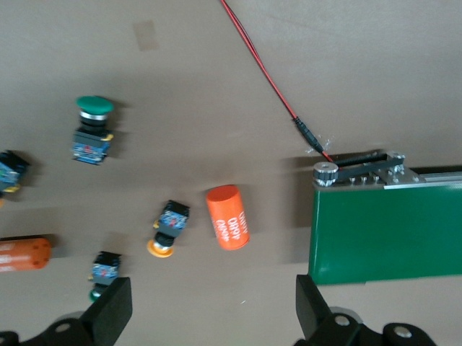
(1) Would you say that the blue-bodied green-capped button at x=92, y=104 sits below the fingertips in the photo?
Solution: no
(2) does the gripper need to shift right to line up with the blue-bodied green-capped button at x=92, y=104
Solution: no
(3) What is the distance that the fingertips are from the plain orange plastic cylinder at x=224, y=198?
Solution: roughly 20.4 centimetres
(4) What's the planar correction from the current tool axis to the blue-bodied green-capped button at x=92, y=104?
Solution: 15.3 centimetres left; 13.0 centimetres up
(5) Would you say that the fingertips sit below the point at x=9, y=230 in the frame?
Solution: yes
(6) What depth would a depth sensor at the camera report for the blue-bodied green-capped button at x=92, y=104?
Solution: roughly 32.1 centimetres
